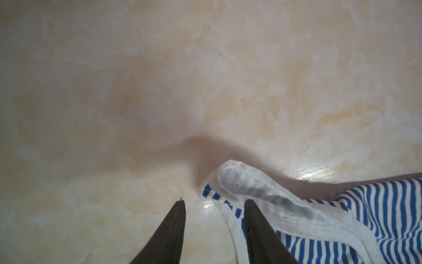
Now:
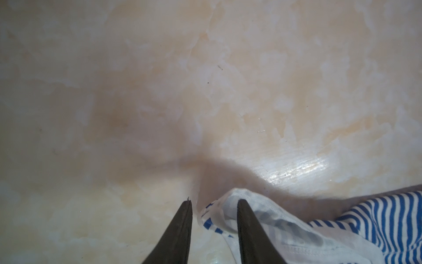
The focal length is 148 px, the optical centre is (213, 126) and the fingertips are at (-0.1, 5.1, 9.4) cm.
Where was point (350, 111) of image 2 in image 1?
[340, 98]
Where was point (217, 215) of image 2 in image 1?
[214, 179]
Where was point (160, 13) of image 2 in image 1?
[171, 9]
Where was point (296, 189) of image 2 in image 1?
[290, 170]
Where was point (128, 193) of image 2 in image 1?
[136, 165]
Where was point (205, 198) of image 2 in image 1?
[204, 172]
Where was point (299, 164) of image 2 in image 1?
[292, 146]
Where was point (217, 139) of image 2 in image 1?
[216, 119]
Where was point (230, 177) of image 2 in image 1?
[228, 155]
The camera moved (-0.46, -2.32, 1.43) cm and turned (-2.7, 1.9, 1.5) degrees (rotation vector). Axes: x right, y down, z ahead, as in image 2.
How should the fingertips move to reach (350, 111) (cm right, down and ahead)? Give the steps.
Same point in image 1: (340, 98)
Lens distortion: small
Without the rotation = (340, 98) rotated by (2.7, -1.9, -1.5) degrees = (332, 88)
Shift in y = 88 - 111 = -23 px
Pixels from centre = 88 - 126 = -38 px
Depth = (focal length × move down - pixels from centre × move ahead) / shift = (148 × (-2.32) - (-38) × 1.43) / (-23) = (-343.36 - (-54.34)) / (-23) = -289.02 / (-23) = 12.6 cm
Right of the camera = (x - centre x) × depth / focal length = (350 - 213) × 12.6 / 148 = 11.7 cm
Down from the camera = (y - centre y) × depth / focal length = (111 - 126) × 12.6 / 148 = -1.3 cm
From the fingertips = (right, down, depth) - fingertips = (11.7, -1.3, 12.6) - (-0.1, 5.1, 9.4) = (11.8, -6.4, 3.2) cm
Between the fingers? no
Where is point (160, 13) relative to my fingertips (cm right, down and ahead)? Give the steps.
Same point in image 1: (171, 9)
Lens distortion: small, but non-square pixels can throw off triangulation
Depth by eye ≈ 10.8 cm
Right of the camera ≈ -3.8 cm
Down from the camera ≈ -7.7 cm
From the fingertips = (right, down, depth) - fingertips = (-3.8, -7.7, 10.8) - (-0.1, 5.1, 9.4) = (-3.7, -12.8, 1.4) cm
Between the fingers? no
